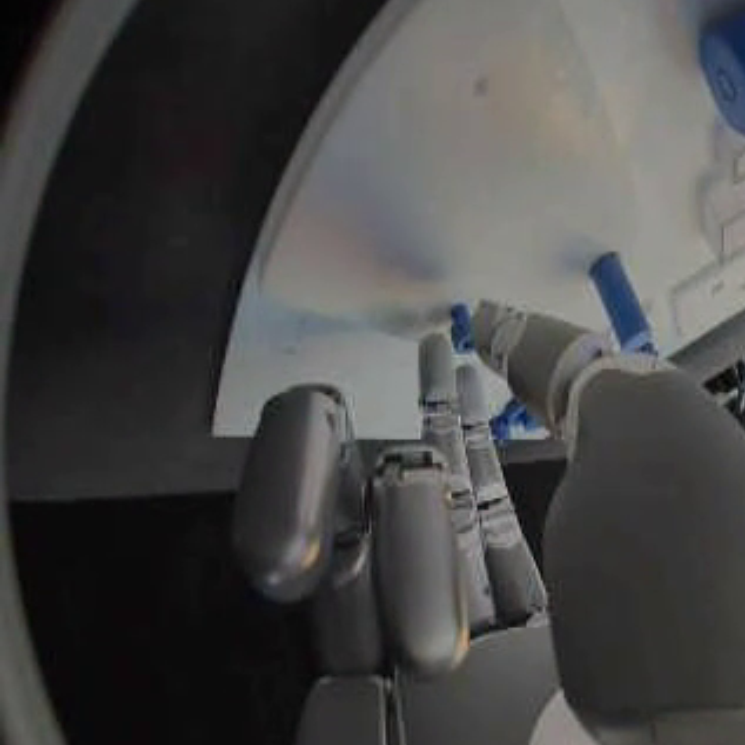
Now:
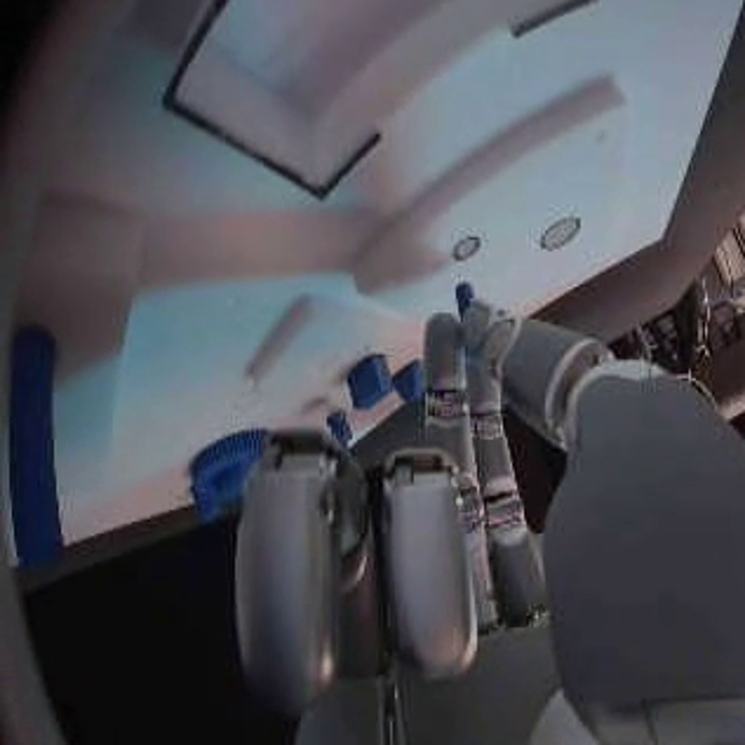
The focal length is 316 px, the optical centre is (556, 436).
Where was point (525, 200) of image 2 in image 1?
[743, 269]
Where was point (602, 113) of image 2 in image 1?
out of view
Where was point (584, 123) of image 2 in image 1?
out of view
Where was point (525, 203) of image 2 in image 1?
[743, 270]
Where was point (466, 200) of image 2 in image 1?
[727, 269]
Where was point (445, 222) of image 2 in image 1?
[716, 277]
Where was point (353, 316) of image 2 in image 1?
[660, 318]
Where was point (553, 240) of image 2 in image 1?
[743, 287]
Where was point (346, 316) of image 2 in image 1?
[658, 317]
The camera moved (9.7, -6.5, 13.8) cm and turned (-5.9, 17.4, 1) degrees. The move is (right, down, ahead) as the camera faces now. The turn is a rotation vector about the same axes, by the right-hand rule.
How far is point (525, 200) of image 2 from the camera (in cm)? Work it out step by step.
In image 1: (743, 269)
Lens distortion: too large to triangulate
Estimated depth ≈ 11.5 cm
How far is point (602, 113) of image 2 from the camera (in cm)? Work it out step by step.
In image 1: out of view, so can't triangulate
Estimated depth ≈ 9.1 cm
